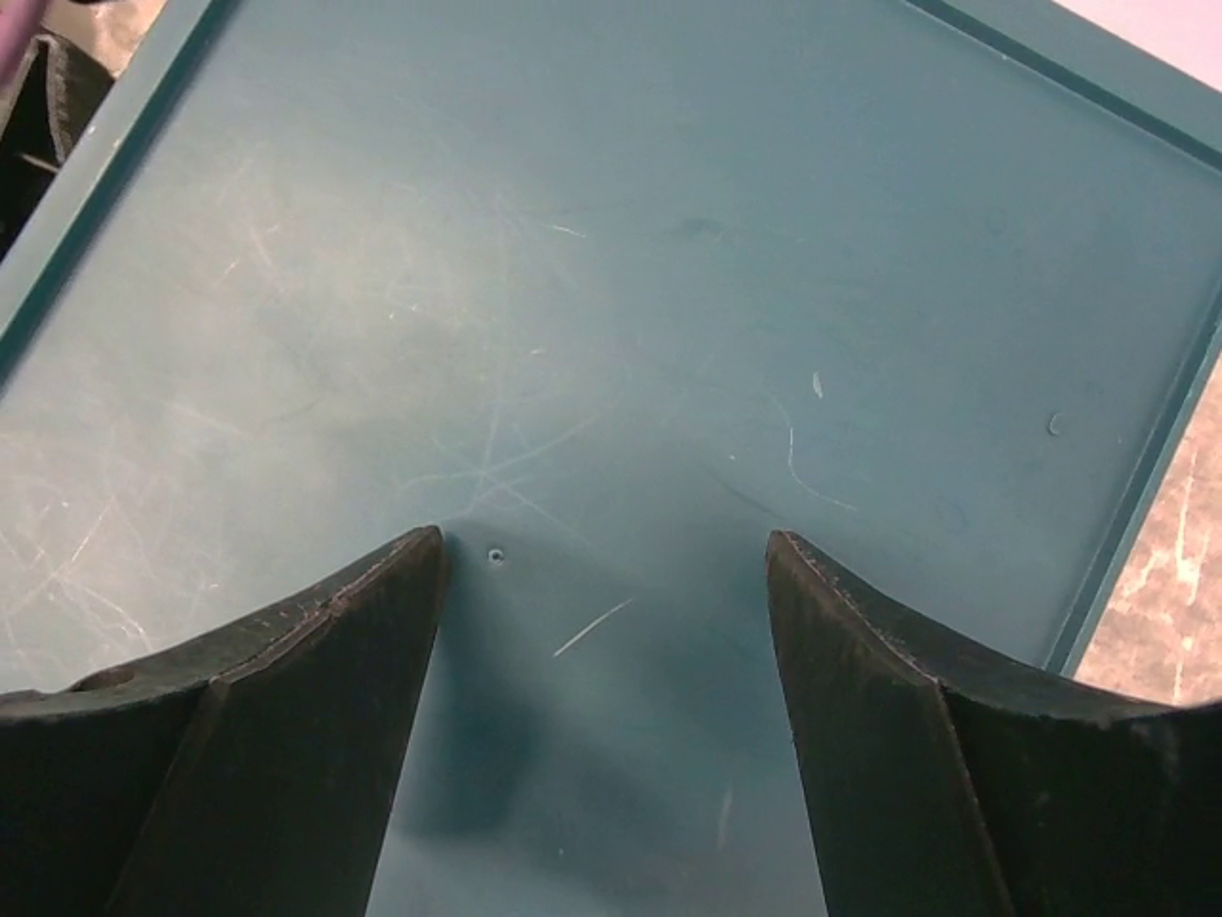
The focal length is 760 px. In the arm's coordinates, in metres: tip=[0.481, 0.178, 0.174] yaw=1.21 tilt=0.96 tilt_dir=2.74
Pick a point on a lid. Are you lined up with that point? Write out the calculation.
Lid: pixel (629, 287)
Going straight down, the gripper lands at: (599, 546)
Gap right in the picture: about 0.006 m
Gap up in the picture: about 0.053 m
Picture right, in the arm's axes = (cos(yaw), sin(yaw)) = (cos(1.21), sin(1.21)) = (0.353, 0.936)
Picture up, in the arm's axes = (-sin(yaw), cos(yaw)) = (-0.936, 0.353)
Move = gap right * picture right + gap up * picture up = 0.006 * (0.353, 0.936) + 0.053 * (-0.936, 0.353) = (-0.047, 0.024) m
Target = tip + move = (0.481, 0.178) + (-0.047, 0.024) = (0.434, 0.202) m
Distance to move = sqrt((-0.047)^2 + 0.024^2) = 0.053 m
Lined up (within 0.02 m)? 0.053 >= 0.02, so no
